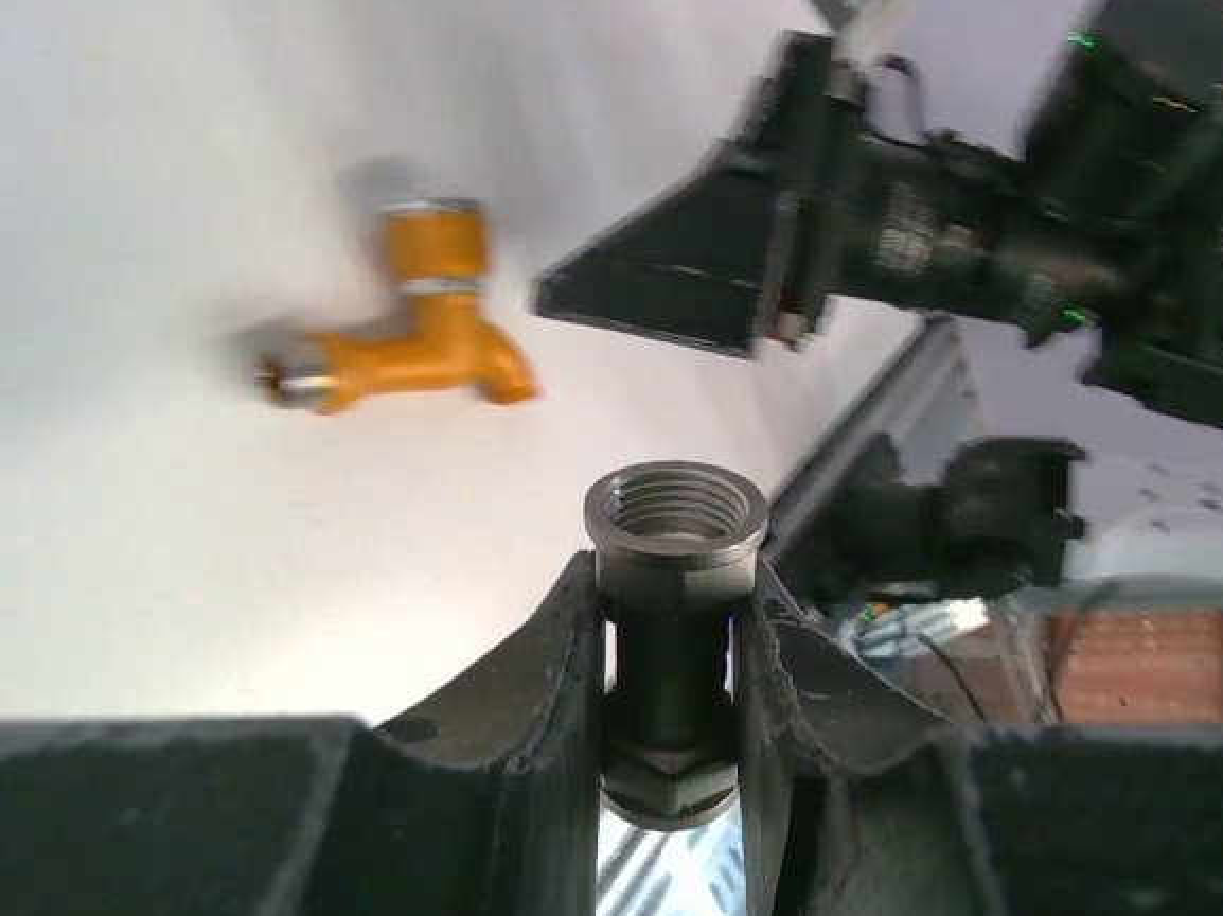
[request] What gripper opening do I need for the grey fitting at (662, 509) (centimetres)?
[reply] 2.4 cm
